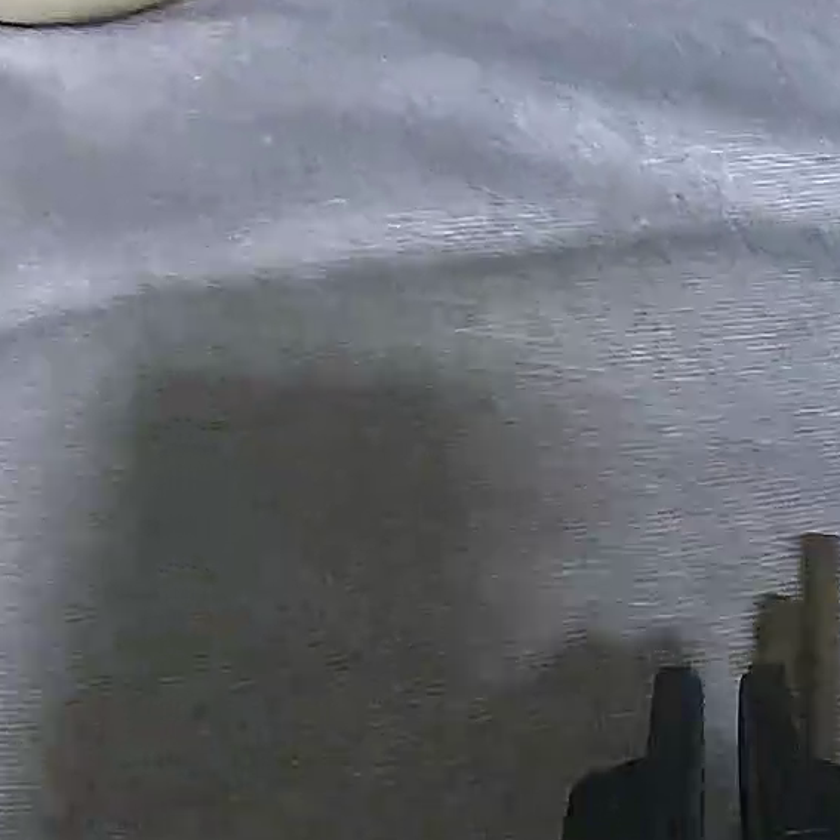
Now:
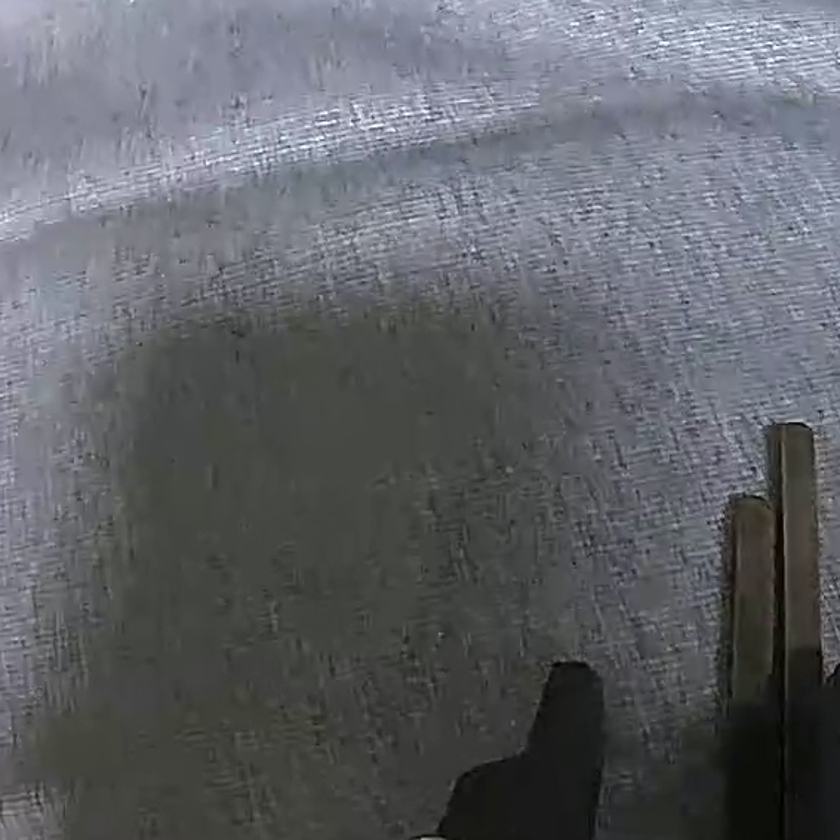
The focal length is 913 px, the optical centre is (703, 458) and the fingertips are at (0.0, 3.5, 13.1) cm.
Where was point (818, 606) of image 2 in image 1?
[835, 694]
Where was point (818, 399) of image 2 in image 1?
[838, 511]
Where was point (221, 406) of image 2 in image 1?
[289, 484]
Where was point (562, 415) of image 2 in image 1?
[606, 516]
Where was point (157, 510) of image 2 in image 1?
[215, 578]
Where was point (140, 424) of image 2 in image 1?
[209, 494]
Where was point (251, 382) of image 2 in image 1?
[318, 464]
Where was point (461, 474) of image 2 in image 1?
[507, 565]
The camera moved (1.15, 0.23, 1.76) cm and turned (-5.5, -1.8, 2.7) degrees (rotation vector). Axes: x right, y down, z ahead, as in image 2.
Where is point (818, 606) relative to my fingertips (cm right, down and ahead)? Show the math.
Match in image 1: (835, 694)
Lens distortion: too large to triangulate
Depth ≈ 13.9 cm
Right of the camera = (x − centre x) × depth / focal length = (818 − 703) × 13.9 / 913 = 1.8 cm
Down from the camera = (y − centre y) × depth / focal length = (606 − 458) × 13.9 / 913 = 2.3 cm
From the fingertips = (right, down, depth) − fingertips = (1.8, 2.3, 13.9) − (0.0, 3.5, 13.1) = (1.8, -1.2, 0.8) cm
Between the fingers? maybe
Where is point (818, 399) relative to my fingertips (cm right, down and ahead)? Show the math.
Match in image 1: (838, 511)
Lens distortion: small
Corrected for the turn = (838, 511) rotated by (5.5, 1.8, -2.7) degrees = (868, 416)
Shift in x = 868 − 818 = 50 px
Pixels from centre = 868 − 703 = 165 px
Depth = (focal length × move right − pixels from centre × move ahead) / shift = (913 × 1.15 − 165 × 1.76) / 50 = (1049.95 − 290.4) / 50 = 759.55 / 50 = 15.2 cm
Right of the camera = (x − centre x) × depth / focal length = (818 − 703) × 15.2 / 913 = 1.9 cm
Down from the camera = (y − centre y) × depth / focal length = (399 − 458) × 15.2 / 913 = -1.0 cm
From the fingertips = (right, down, depth) − fingertips = (1.9, -1.0, 15.2) − (0.0, 3.5, 13.1) = (1.9, -4.5, 2.1) cm
Between the fingers? no
